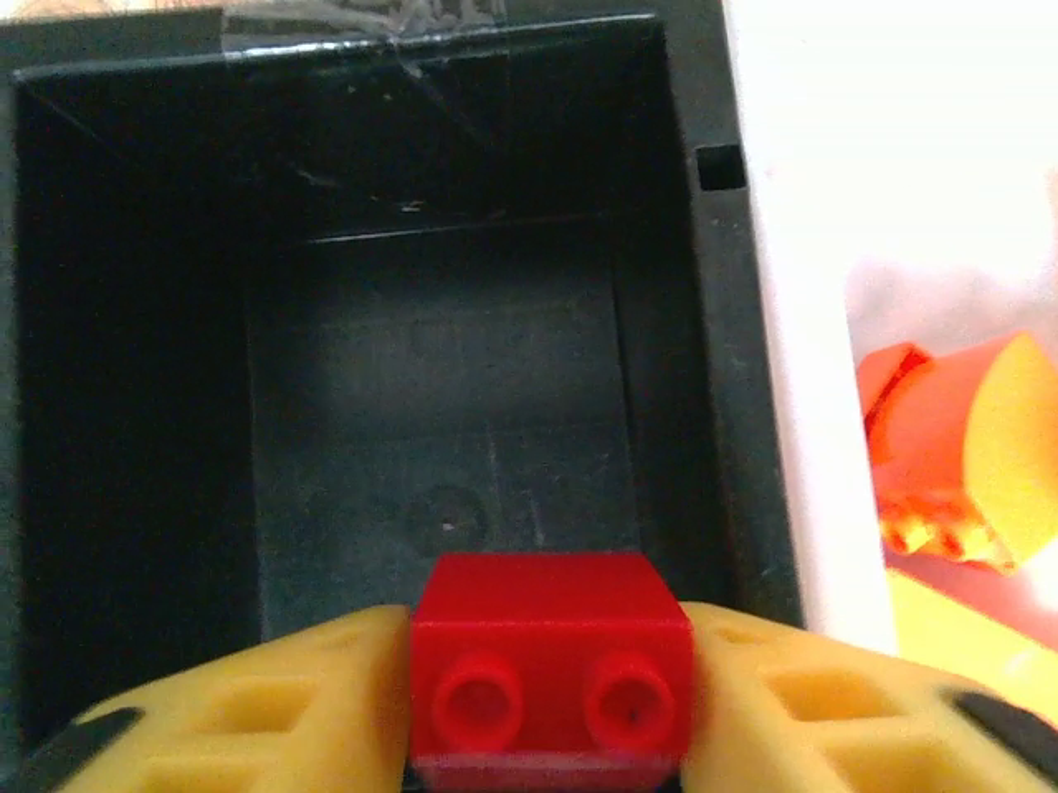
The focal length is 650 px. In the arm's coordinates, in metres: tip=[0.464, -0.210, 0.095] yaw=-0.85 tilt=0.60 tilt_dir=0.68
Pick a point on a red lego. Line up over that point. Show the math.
Red lego: at (549, 661)
Spot straight below the gripper: (547, 633)
Gap right in the picture ≈ 0.000 m
Gap up in the picture ≈ 0.001 m
Picture right, in the arm's axes = (cos(yaw), sin(yaw)) = (cos(-0.85), sin(-0.85)) = (0.660, -0.751)
Picture up, in the arm's axes = (-sin(yaw), cos(yaw)) = (0.751, 0.660)
Move = gap right × picture right + gap up × picture up = 0.000 × (0.660, -0.751) + 0.001 × (0.751, 0.660) = (0.001, 0.001) m
New position = tip + move = (0.464, -0.210) + (0.001, 0.001) = (0.465, -0.209) m
Length of the move = √(0.001² + 0.001²) = 0.001 m
Lined up before moving (within 0.02 m)? 0.001 < 0.02, so yes
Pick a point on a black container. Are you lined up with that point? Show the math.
Black container: at (133, 331)
Spot straight below the gripper: (547, 633)
Gap right in the picture ≈ -0.078 m
Gap up in the picture ≈ 0.052 m
Picture right, in the arm's axes = (cos(yaw), sin(yaw)) = (cos(-0.85), sin(-0.85)) = (0.660, -0.751)
Picture up, in the arm's axes = (-sin(yaw), cos(yaw)) = (0.751, 0.660)
Move = gap right × picture right + gap up × picture up = -0.078 × (0.660, -0.751) + 0.052 × (0.751, 0.660) = (-0.012, 0.093) m
New position = tip + move = (0.464, -0.210) + (-0.012, 0.093) = (0.452, -0.117) m
Length of the move = √((-0.012)² + 0.093²) = 0.094 m
Lined up (within 0.02 m)? 0.094 ≥ 0.02, so no
